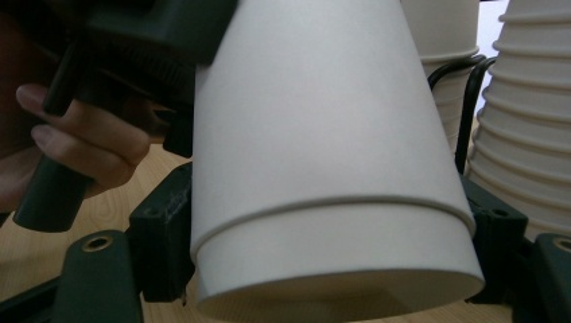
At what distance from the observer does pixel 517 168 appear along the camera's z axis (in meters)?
0.15

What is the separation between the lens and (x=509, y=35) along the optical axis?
14.9 centimetres

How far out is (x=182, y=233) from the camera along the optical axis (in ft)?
0.23

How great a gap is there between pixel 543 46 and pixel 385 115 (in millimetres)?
130

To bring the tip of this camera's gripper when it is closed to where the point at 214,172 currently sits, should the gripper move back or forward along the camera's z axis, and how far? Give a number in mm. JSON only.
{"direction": "back", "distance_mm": 50}

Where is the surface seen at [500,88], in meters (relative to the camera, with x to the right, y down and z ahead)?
(0.116, -0.040, 0.157)

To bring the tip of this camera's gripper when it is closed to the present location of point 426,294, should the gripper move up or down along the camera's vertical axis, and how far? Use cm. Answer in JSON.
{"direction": "down", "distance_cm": 2.3}

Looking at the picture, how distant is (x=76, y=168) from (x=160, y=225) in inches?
3.94

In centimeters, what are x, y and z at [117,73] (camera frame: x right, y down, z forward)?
(-7.3, -3.8, 12.6)

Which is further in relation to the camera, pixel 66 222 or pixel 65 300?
pixel 66 222

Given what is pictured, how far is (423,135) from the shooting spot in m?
0.06

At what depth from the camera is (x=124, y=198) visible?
319 millimetres

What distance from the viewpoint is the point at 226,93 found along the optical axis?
65mm

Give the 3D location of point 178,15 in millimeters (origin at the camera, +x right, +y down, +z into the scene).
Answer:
(-26, -36, 71)

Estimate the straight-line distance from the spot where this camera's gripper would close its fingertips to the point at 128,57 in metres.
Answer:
0.09

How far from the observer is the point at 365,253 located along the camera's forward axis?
0.05 metres

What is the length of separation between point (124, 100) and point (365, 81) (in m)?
0.13

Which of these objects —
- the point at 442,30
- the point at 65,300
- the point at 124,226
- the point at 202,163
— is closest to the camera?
the point at 65,300

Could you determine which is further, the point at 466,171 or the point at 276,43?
the point at 466,171

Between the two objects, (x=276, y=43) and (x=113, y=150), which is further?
(x=113, y=150)

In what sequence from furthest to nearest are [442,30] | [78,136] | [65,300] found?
[442,30] > [78,136] > [65,300]

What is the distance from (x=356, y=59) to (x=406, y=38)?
23 millimetres

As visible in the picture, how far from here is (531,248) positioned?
0.215ft

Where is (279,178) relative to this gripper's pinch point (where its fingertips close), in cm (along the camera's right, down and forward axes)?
(-1.0, -0.3, -5.9)

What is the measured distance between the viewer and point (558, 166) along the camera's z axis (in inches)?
5.54

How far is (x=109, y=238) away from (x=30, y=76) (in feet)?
0.41

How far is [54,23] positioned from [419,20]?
19.9 centimetres
